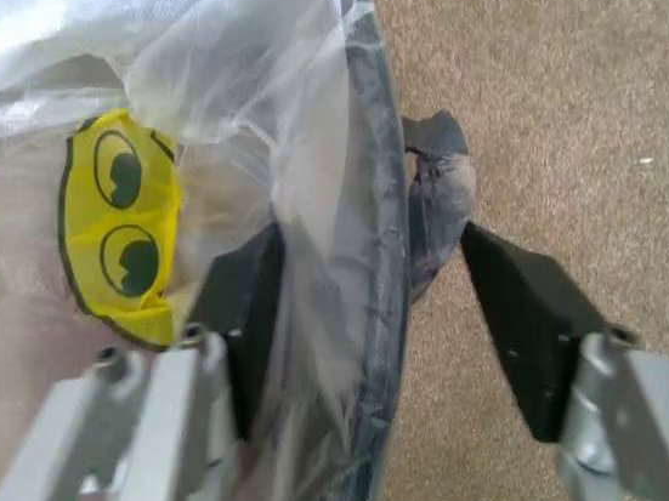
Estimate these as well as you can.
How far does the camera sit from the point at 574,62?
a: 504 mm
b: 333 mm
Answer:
b
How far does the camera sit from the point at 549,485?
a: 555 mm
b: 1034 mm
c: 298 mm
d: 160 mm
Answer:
c
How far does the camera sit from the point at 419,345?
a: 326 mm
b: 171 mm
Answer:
a
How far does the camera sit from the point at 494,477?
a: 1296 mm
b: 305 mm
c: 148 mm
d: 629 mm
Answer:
b
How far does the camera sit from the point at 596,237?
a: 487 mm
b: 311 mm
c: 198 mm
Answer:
b
